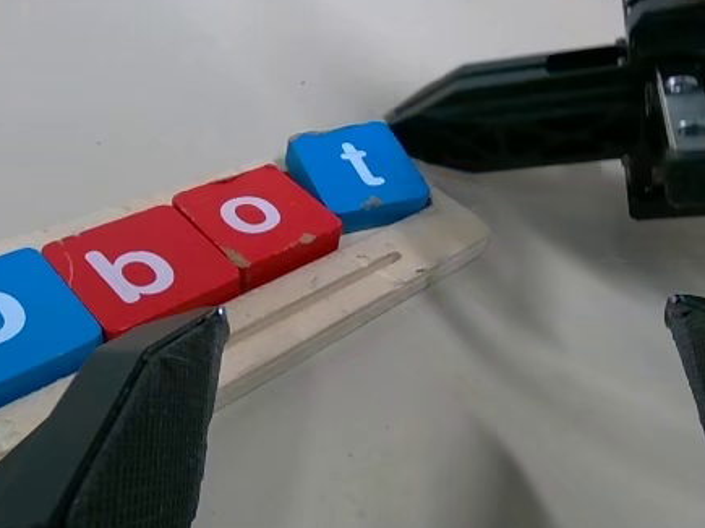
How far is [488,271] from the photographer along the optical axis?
183 millimetres

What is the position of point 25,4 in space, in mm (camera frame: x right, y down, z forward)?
(-136, -108, 278)

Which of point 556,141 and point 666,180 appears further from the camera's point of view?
point 556,141

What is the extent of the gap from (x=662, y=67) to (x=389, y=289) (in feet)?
0.27

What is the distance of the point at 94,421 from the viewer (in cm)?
6.7

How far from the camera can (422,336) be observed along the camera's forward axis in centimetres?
16.1

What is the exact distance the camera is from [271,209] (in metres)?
0.16

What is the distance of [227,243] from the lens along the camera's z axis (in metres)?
0.15

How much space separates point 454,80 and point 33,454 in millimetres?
157

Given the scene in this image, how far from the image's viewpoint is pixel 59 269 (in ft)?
0.44

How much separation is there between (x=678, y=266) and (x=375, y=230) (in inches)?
3.89

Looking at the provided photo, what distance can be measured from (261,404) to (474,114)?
0.10 metres

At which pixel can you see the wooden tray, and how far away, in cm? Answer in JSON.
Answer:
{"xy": [362, 285], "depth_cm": 15.7}

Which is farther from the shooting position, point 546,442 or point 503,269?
point 503,269

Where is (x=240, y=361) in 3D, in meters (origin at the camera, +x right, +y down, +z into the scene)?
(-0.023, 0.021, 0.135)

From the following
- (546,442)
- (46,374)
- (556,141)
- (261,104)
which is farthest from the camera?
(261,104)

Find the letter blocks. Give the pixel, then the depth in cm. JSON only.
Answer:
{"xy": [135, 272], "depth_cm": 13.8}

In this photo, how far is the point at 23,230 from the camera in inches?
6.72

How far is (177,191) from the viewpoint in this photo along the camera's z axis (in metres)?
0.17
